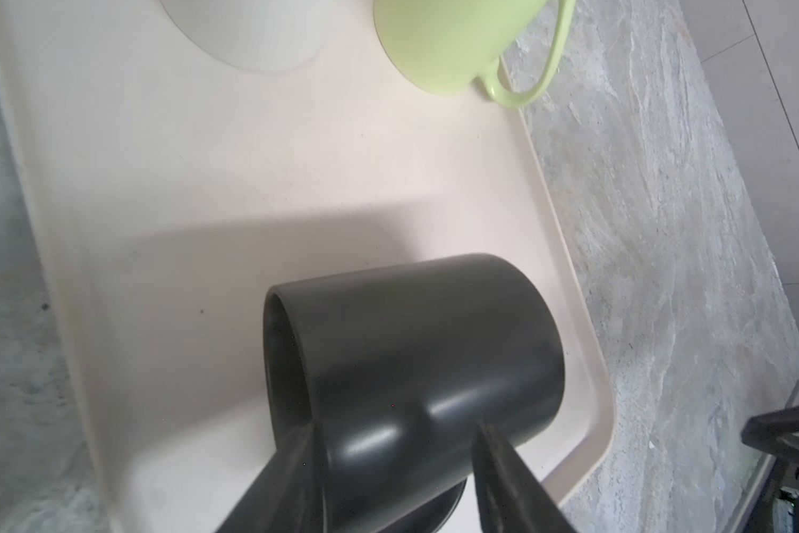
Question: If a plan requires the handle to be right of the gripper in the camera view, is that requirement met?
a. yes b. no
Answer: a

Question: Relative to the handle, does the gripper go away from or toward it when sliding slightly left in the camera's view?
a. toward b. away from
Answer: b

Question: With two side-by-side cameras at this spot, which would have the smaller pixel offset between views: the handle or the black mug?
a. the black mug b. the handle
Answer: b

